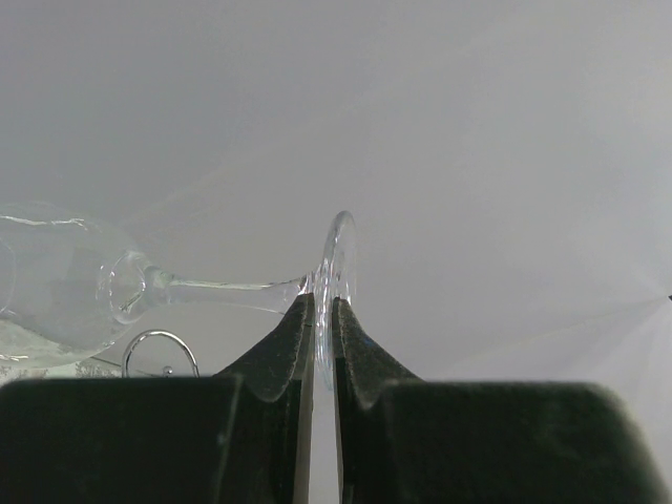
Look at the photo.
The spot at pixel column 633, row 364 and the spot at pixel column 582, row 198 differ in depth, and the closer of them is the spot at pixel column 582, row 198.
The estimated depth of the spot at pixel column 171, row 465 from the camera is 1.2 inches.
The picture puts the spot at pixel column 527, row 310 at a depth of 33.8 inches.
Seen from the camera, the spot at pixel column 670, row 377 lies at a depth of 31.8 inches.
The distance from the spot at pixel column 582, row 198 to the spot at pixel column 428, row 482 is 25.5 inches.
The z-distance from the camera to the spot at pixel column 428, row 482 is 1.1 inches.
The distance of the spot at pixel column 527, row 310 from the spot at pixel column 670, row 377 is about 11.6 inches.
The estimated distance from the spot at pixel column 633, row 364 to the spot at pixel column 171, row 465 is 41.9 inches.
